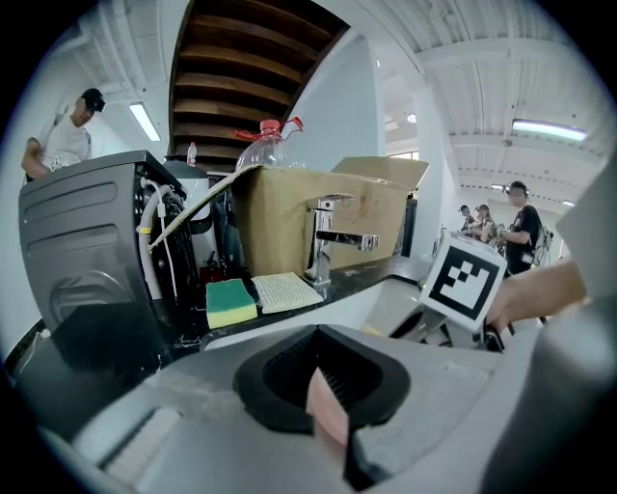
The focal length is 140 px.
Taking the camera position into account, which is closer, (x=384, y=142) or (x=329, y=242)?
(x=329, y=242)

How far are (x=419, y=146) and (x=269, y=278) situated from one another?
1.784m

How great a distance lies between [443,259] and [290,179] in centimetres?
25.8

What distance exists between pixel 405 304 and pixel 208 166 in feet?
7.735

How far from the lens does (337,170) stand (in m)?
0.831

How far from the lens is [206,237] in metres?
0.909

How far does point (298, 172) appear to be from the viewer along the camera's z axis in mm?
255

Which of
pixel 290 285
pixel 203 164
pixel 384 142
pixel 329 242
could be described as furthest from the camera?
pixel 203 164

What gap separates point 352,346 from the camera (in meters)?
0.067

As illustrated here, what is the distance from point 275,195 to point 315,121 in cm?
135.7

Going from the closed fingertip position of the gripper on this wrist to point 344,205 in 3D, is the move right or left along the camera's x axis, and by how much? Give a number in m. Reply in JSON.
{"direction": "right", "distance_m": 0.070}

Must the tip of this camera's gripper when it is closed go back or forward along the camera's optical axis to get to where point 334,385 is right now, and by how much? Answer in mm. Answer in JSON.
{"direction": "back", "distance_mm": 30}

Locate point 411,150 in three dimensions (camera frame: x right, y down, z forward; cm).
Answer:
(266.2, -268.9, 301.6)

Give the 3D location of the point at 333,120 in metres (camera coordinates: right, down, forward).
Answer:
(0.163, -1.033, 0.915)

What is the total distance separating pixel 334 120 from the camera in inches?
35.75

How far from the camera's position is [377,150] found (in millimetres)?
710

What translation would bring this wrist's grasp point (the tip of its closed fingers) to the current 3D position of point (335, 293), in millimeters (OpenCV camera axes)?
(34, 27, 152)

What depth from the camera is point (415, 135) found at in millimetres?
2843

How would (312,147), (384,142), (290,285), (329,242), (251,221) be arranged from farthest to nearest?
(312,147) → (384,142) → (251,221) → (329,242) → (290,285)

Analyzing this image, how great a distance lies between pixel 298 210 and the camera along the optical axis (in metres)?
0.284

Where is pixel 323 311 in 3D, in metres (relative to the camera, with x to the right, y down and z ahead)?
(0.020, 0.109, 0.248)

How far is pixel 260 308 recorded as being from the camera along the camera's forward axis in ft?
0.645

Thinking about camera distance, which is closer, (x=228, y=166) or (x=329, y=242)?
(x=329, y=242)

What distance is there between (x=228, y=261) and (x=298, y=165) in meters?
1.051

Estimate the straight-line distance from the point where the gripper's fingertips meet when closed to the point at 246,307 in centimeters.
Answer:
10.7

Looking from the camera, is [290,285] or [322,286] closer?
[290,285]

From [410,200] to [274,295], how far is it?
1618mm
